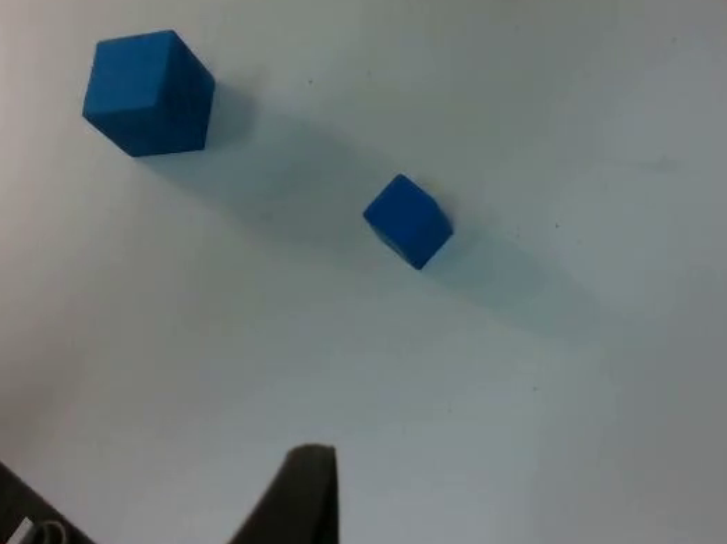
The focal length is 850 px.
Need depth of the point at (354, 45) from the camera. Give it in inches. about 19.5 inches
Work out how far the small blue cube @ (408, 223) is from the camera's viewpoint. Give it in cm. about 40.5 centimeters
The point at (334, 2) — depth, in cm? about 51.3 centimeters
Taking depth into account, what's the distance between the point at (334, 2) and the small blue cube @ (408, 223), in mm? about 181 millimeters
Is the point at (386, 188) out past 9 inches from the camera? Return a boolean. true
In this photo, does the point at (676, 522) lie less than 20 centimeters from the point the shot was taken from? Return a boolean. false
